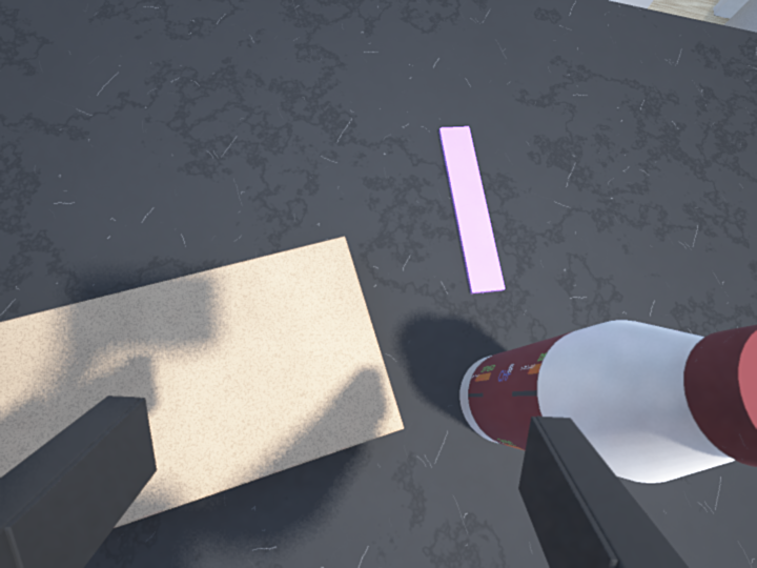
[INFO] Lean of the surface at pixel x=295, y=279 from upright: 90 deg
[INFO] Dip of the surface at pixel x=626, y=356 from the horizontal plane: 70 deg
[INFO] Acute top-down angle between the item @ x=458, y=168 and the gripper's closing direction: 80 deg
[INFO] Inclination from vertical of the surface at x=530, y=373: 0 deg
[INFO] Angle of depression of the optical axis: 73 deg
